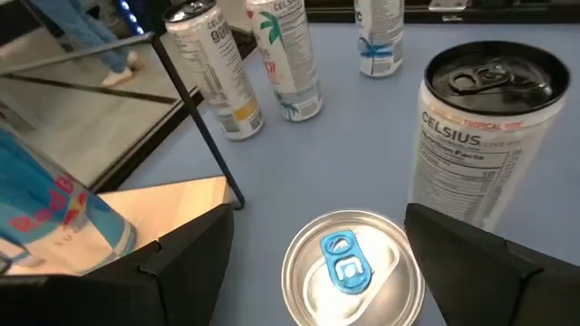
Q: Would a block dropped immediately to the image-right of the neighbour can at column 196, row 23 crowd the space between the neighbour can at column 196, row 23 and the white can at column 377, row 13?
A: yes
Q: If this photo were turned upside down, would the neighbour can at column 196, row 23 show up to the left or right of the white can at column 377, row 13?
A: right
